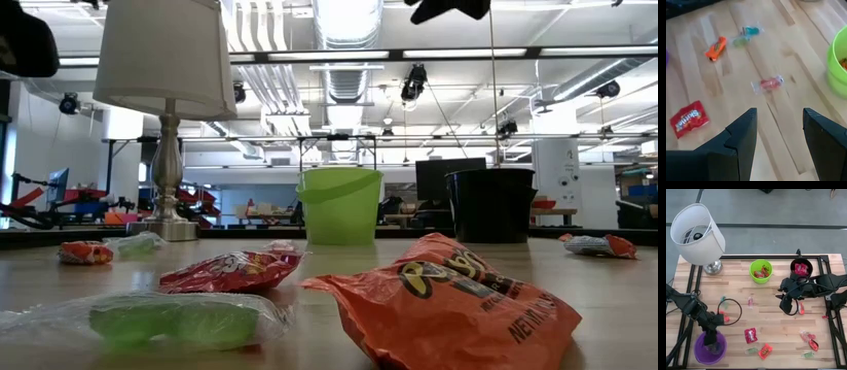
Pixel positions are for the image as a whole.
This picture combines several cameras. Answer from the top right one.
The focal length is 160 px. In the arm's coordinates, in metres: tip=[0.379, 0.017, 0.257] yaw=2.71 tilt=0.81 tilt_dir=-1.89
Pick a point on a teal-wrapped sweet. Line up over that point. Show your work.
Teal-wrapped sweet: at (748, 31)
Where the gripper would land: (788, 152)
Gap right in the image ≈ -0.100 m
Gap up in the image ≈ 0.329 m
Image right, in the arm's axes = (cos(yaw), sin(yaw)) = (cos(2.71), sin(2.71)) = (-0.908, 0.418)
Image up, in the arm's axes = (-sin(yaw), cos(yaw)) = (-0.418, -0.908)
Move = gap right × image right + gap up × image up = -0.100 × (-0.908, 0.418) + 0.329 × (-0.418, -0.908) = (-0.047, -0.341) m
New position = tip + move = (0.379, 0.017) + (-0.047, -0.341) = (0.332, -0.324) m
Distance to move = √((-0.047)² + (-0.341)²) = 0.344 m
Lined up already (within 0.02 m)? 0.344 ≥ 0.02, so no
